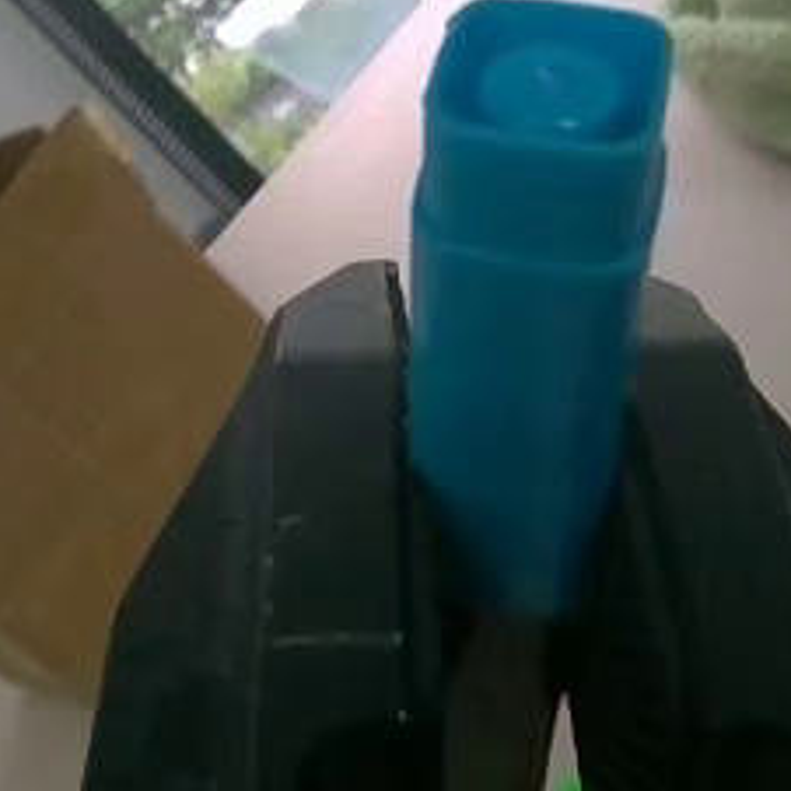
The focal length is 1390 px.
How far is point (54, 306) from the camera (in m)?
0.382
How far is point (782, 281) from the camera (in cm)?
36.6
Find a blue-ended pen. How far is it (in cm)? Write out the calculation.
Position in the image: (540, 246)
Edge pixels: (493, 601), (560, 0)
Size in the image = √((560 - 493)² + (601 - 0)²) = 605 px
Physical size ≈ 3.0 cm
Distance from the camera = focal length × physical size / size in the image = 1390 × 3.0 / 605 = 6.9 cm
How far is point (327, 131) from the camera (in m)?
0.662
